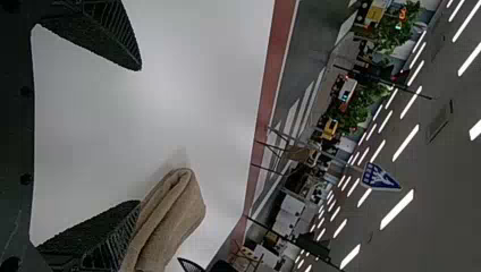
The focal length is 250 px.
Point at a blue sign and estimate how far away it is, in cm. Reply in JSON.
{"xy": [379, 177], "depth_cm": 319.4}
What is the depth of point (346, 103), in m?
8.602
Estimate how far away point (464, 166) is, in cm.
348.8
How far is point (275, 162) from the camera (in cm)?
521.9
